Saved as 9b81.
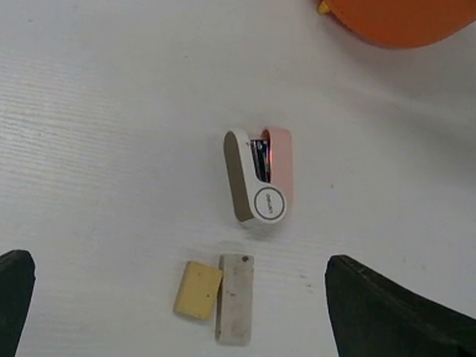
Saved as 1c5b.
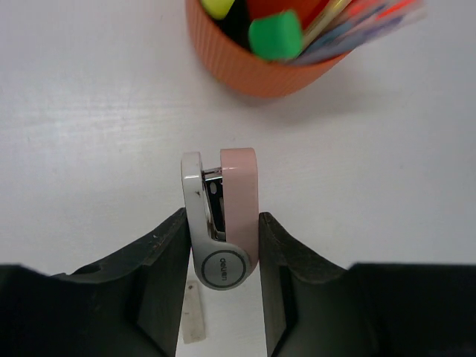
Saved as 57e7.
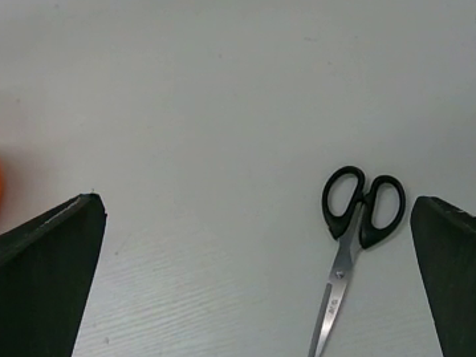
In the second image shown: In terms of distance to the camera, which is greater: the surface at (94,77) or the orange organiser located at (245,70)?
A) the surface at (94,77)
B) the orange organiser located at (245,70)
A
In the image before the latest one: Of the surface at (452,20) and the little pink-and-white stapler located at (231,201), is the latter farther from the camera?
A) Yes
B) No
B
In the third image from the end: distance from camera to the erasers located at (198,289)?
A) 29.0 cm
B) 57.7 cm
A
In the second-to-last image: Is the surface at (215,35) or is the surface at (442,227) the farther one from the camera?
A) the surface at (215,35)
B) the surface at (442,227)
B
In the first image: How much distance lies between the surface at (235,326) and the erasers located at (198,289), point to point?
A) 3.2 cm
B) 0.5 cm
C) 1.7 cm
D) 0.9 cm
A
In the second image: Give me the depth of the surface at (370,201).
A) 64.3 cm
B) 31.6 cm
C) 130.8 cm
B
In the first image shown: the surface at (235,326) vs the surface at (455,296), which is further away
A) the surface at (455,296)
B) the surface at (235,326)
A
